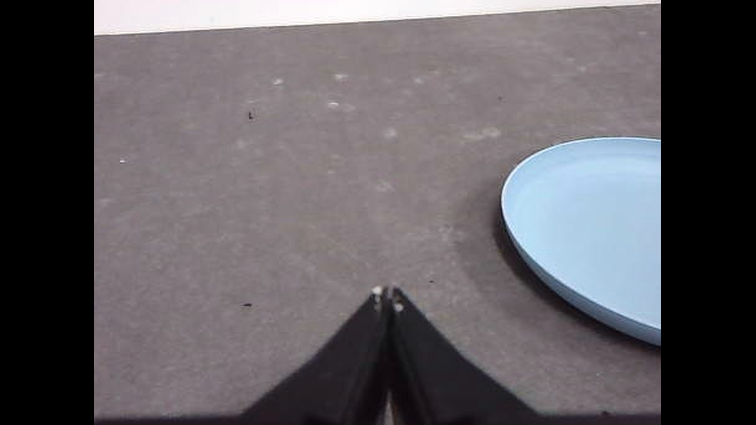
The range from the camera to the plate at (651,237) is 34.6 cm.
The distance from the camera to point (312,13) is 74.0 cm.
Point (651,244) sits 34.1 cm from the camera.
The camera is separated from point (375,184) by 40.9 cm.
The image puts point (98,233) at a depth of 35.9 cm.
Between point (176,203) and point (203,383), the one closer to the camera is point (203,383).
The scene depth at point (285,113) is 51.2 cm.
